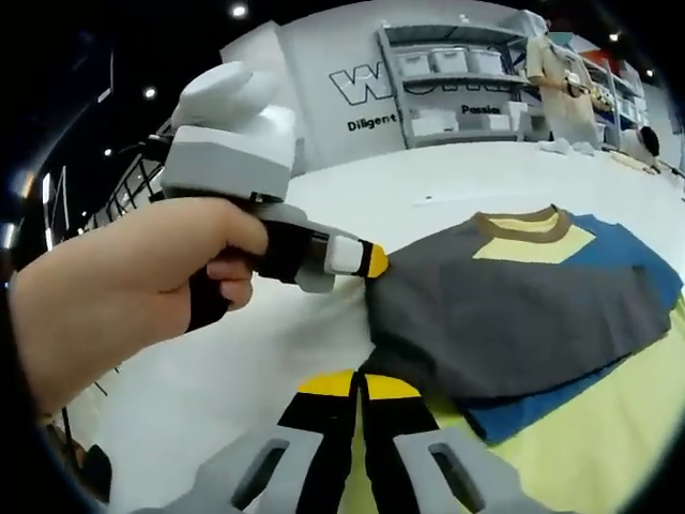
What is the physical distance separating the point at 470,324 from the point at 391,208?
238 millimetres

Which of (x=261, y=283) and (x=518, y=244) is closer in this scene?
(x=518, y=244)

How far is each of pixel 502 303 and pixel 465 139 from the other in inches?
96.34

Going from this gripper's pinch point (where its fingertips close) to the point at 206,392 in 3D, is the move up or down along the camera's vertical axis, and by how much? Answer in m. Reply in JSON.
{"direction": "down", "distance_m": 0.049}

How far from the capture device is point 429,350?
11.4cm

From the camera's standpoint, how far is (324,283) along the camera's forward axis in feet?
0.44

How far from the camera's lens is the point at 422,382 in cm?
10.1

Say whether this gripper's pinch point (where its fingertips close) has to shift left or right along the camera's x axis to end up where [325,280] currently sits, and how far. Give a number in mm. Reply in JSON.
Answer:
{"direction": "left", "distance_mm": 29}

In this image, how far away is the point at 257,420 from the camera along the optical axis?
11.4cm

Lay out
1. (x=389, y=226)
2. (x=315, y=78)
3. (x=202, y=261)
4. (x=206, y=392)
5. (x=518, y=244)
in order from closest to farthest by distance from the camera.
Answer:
(x=202, y=261), (x=206, y=392), (x=518, y=244), (x=389, y=226), (x=315, y=78)

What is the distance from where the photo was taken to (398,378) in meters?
0.10

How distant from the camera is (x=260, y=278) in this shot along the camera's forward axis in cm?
26.3

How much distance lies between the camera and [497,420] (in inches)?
2.96

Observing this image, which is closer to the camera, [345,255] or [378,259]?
[345,255]

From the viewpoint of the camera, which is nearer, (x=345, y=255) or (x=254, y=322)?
(x=345, y=255)

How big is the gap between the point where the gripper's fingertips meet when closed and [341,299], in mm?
75

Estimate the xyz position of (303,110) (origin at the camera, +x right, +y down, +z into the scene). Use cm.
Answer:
(-52.6, -160.5, 185.6)

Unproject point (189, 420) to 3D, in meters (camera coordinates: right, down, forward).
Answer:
(-0.134, 0.123, 0.115)

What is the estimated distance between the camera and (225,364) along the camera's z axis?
0.526ft

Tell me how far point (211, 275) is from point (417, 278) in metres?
0.15

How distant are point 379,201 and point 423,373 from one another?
30.7 cm

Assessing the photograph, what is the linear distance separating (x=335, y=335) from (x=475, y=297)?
0.348ft

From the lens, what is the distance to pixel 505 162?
1.388 ft

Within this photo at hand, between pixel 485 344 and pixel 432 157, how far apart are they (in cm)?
61.3

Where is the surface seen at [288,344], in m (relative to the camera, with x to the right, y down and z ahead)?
(-0.052, 0.060, 0.166)

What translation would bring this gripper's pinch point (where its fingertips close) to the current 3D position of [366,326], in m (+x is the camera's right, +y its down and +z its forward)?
(-0.003, -0.013, 0.034)

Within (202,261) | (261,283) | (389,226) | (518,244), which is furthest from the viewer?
(389,226)
